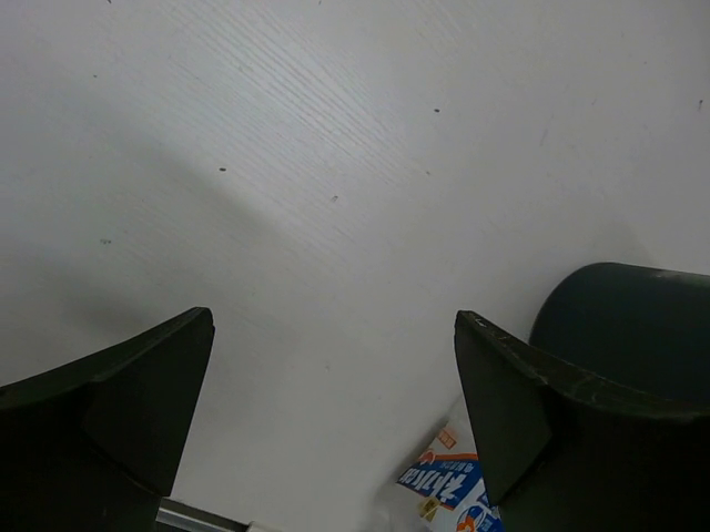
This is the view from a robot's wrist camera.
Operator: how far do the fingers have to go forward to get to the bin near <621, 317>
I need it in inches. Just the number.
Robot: 3.9
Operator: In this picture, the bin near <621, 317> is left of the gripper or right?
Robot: right
